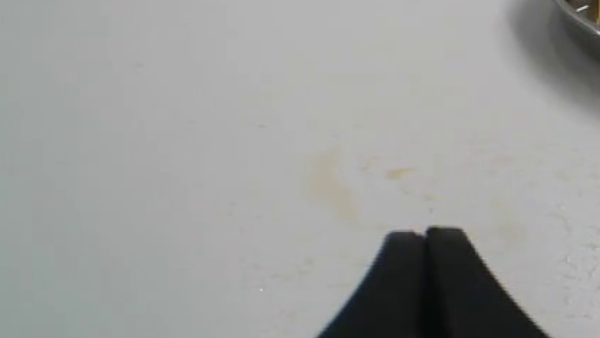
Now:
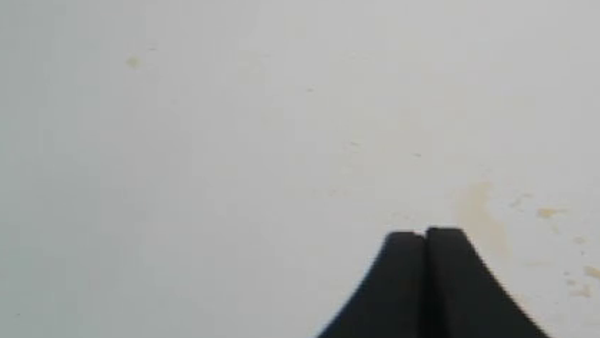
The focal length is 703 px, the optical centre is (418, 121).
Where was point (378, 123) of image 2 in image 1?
[217, 96]
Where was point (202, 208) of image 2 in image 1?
[19, 211]
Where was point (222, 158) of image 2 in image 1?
[40, 151]
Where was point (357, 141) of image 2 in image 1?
[194, 117]
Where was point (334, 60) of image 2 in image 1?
[164, 29]
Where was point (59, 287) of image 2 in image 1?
out of view
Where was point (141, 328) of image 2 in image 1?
out of view
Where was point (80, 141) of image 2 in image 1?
out of view
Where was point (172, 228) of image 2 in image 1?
out of view
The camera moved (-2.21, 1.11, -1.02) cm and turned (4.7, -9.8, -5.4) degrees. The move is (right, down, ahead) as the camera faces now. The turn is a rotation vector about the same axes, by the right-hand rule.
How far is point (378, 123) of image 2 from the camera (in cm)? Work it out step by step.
Match in image 1: (217, 96)
Lens distortion: small
With the camera's turn undone = (217, 96) rotated by (-4.7, 9.8, 5.4) degrees = (343, 141)
Parallax in x = 343 − 378 = -35 px
Pixels from centre = 343 − 418 = -75 px
Depth = (focal length × move right − pixels from centre × move ahead) / parallax = (703 × (-2.21) − (-75) × (-1.02)) / (-35) = (-1553.63 − 76.5) / (-35) = -1630.13 / (-35) = 46.6 cm
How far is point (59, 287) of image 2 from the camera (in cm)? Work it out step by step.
Match in image 1: out of view, so can't triangulate
Estimated depth ≈ 35.5 cm
